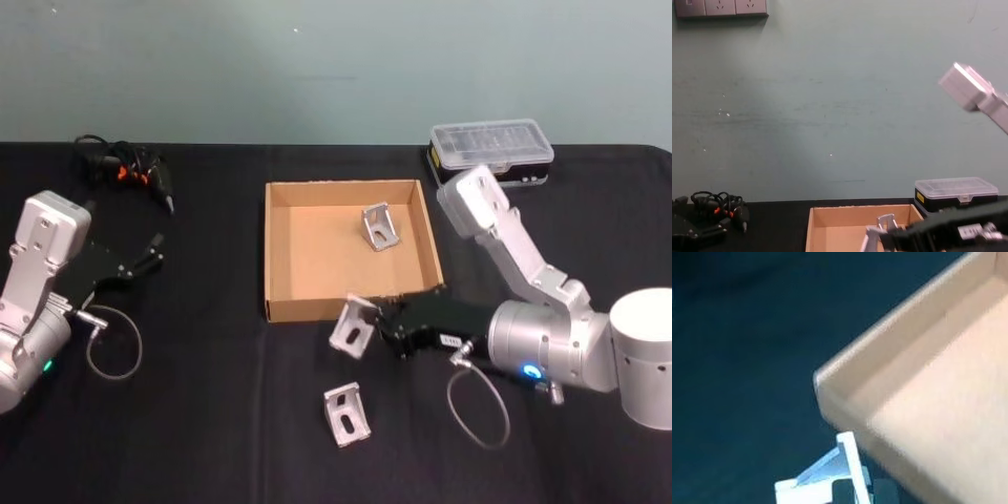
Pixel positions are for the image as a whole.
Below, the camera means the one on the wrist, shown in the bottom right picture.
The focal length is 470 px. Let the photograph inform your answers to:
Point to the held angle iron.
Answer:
(814, 491)

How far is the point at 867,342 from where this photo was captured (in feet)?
1.030

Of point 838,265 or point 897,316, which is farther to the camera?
point 838,265

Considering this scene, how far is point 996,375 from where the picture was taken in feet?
1.105

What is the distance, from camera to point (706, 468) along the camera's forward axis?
0.309m

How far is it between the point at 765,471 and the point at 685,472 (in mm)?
52

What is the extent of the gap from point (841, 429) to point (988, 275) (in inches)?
7.46

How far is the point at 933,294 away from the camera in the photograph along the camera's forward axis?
34.6 centimetres

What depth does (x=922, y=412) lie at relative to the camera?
1.057ft

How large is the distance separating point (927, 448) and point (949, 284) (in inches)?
5.09

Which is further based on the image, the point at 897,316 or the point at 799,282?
the point at 799,282

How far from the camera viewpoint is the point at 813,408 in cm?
33.2

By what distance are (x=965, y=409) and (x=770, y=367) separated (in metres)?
0.144

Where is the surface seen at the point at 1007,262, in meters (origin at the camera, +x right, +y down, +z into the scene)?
(0.137, -0.095, 0.381)

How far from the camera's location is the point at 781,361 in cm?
35.9

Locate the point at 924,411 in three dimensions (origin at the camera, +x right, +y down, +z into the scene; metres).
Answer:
(0.057, 0.022, 0.323)

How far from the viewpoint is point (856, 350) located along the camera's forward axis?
1.014 feet
